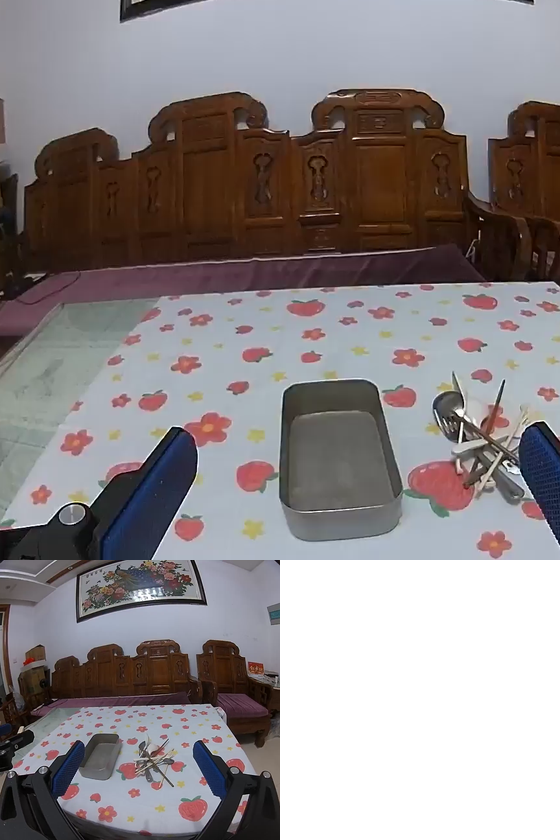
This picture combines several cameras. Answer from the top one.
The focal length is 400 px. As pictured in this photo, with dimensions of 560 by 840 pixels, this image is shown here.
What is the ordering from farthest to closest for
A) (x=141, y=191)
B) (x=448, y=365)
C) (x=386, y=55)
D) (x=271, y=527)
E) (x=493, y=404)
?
(x=141, y=191)
(x=386, y=55)
(x=448, y=365)
(x=493, y=404)
(x=271, y=527)

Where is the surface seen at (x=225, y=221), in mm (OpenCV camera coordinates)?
(-224, -238, 1604)

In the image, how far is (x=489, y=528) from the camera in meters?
0.31

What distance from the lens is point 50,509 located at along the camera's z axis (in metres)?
0.39

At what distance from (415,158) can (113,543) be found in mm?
1589

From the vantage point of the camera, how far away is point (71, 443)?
51.0cm

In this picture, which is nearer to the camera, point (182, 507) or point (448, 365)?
point (182, 507)

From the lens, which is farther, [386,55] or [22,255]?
[22,255]

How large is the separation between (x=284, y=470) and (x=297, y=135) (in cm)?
138.1

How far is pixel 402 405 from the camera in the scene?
52.2cm

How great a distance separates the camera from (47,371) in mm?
715

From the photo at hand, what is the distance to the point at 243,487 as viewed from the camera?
421 millimetres

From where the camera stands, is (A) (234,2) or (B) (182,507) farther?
(A) (234,2)

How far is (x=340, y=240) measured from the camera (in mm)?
1535

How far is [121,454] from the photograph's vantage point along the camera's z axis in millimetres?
489

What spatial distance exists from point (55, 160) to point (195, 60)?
836 millimetres

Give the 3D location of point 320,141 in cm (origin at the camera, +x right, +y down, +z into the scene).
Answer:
(14.1, -55.2, 150.9)

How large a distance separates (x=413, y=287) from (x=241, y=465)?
24.12 inches

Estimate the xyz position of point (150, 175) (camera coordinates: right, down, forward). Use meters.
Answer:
(-0.575, -0.456, 1.640)

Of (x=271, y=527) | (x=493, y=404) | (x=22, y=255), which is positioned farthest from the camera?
(x=22, y=255)

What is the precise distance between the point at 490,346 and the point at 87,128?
6.162 ft

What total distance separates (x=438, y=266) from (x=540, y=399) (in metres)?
0.85

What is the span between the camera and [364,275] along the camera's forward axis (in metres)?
1.28
